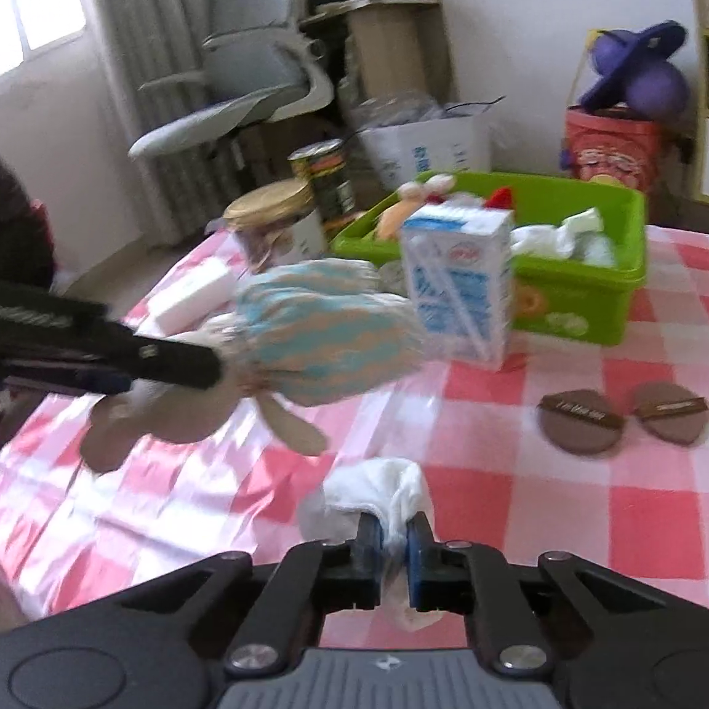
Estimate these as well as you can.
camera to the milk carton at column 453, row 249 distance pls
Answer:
26.1 centimetres
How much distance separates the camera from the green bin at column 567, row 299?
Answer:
30.0 centimetres
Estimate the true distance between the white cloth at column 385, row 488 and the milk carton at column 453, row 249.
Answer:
18.0 centimetres
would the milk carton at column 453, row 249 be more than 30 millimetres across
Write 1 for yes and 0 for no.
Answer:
1
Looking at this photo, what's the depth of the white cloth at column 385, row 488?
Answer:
13.3 centimetres
